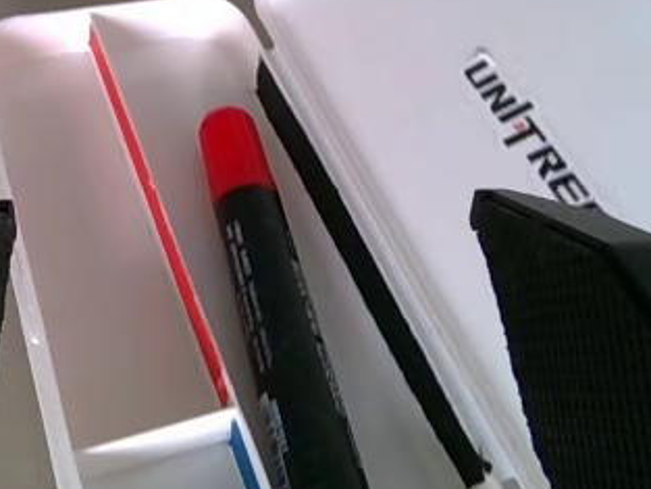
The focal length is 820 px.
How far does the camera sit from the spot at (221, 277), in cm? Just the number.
22.2

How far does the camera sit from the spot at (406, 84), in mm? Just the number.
220

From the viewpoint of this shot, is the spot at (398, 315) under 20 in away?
yes

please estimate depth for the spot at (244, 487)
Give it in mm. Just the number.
197

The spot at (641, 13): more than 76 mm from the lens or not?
yes

